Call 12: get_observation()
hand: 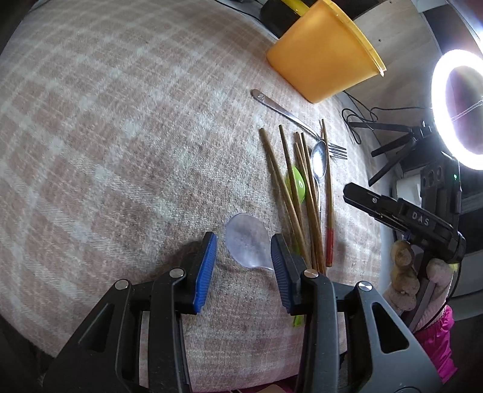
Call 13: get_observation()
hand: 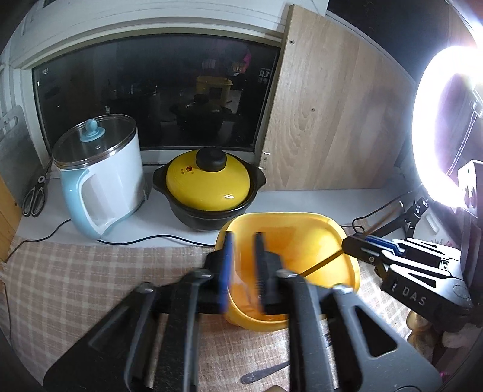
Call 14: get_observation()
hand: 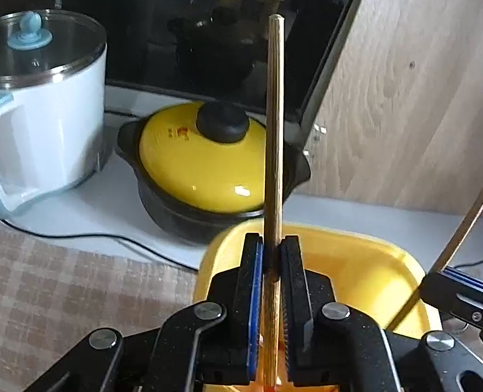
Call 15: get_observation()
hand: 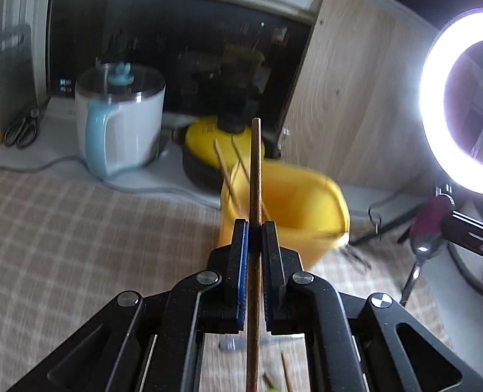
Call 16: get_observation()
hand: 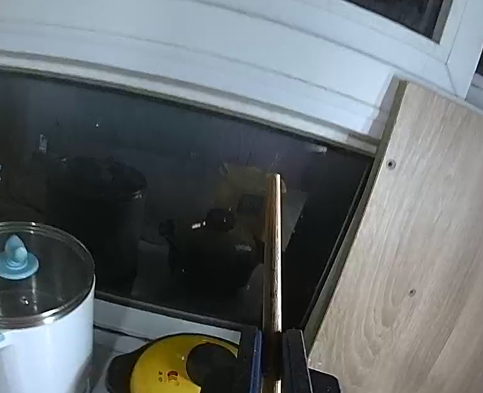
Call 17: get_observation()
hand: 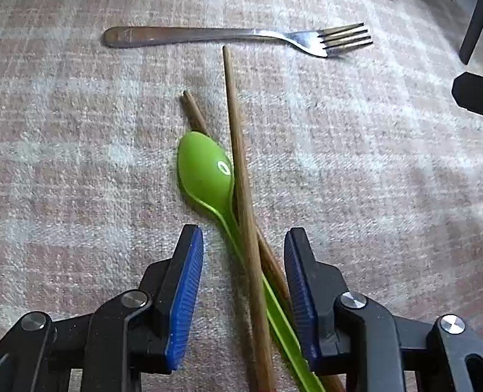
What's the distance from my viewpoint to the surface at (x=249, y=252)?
Approximately 0.148 m
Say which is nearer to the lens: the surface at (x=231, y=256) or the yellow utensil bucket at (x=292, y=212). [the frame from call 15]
The surface at (x=231, y=256)
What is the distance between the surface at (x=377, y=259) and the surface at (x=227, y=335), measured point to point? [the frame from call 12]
Approximately 0.362 m
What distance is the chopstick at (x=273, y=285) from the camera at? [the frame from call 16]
Approximately 0.125 m
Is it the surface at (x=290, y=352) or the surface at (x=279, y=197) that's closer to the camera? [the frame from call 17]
The surface at (x=290, y=352)
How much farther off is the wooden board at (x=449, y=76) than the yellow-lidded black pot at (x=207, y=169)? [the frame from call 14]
Approximately 0.049 m
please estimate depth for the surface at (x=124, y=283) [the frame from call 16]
Approximately 0.501 m
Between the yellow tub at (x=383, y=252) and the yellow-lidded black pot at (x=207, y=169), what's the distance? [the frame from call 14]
Approximately 0.157 m
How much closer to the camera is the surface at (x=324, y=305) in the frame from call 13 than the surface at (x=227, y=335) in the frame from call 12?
0.052 m
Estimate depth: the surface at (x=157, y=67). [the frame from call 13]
Approximately 0.291 m
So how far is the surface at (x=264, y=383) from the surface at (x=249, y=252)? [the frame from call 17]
Approximately 0.062 m
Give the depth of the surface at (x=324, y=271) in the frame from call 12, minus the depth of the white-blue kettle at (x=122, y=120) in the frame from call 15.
-0.170 m
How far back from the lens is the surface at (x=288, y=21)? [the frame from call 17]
Approximately 0.212 m
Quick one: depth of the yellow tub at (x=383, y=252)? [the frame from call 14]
Approximately 0.211 m
